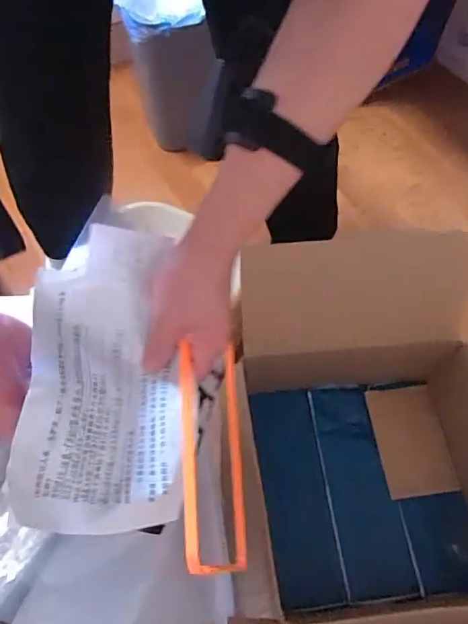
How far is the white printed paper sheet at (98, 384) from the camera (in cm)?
35.4
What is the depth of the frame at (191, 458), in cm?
41.7
